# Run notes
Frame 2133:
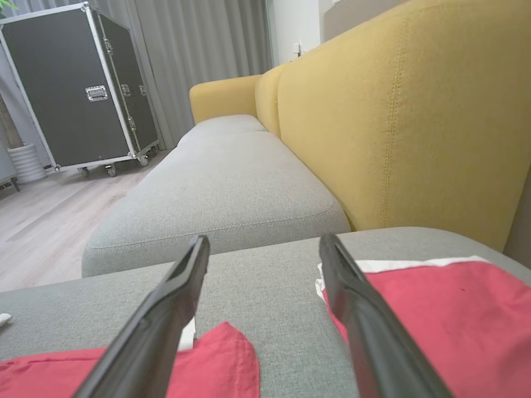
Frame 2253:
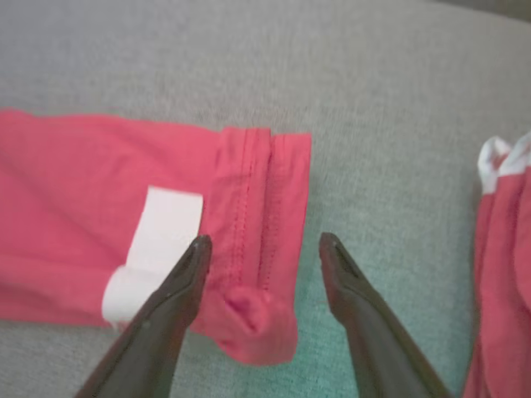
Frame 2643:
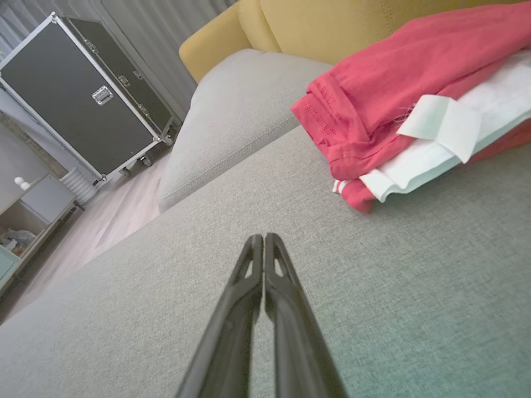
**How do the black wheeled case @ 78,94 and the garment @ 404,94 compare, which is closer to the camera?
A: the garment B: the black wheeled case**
A

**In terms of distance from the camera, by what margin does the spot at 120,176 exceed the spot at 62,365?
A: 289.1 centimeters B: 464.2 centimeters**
A

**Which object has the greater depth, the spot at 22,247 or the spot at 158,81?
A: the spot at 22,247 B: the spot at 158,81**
B

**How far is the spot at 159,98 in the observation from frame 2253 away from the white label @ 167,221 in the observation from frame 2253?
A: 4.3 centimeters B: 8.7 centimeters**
B

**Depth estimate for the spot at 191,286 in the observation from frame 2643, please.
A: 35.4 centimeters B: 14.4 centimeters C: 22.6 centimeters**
C

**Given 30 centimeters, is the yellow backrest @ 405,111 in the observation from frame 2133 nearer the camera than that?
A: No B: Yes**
A

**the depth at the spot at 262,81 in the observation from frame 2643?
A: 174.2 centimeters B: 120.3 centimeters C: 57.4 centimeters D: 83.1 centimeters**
D

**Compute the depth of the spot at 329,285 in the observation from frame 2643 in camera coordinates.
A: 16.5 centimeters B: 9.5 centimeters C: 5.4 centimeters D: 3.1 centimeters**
A

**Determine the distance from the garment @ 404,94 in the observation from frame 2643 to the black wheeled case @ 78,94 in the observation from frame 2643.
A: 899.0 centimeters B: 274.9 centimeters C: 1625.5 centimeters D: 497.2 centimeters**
B

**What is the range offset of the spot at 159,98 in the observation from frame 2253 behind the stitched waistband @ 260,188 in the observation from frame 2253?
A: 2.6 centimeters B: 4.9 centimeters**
B

